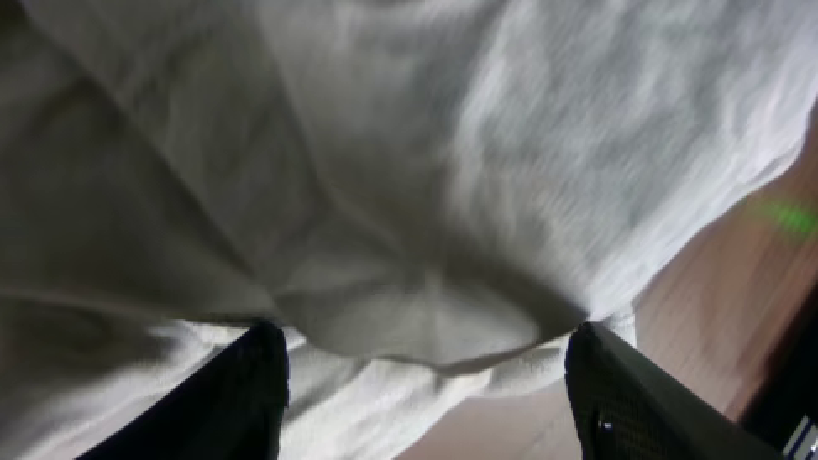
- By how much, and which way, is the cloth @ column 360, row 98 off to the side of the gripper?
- Left: 1.5 cm
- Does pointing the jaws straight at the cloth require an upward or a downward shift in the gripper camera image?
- Up
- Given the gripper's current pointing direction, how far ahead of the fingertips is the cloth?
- ~5.1 cm
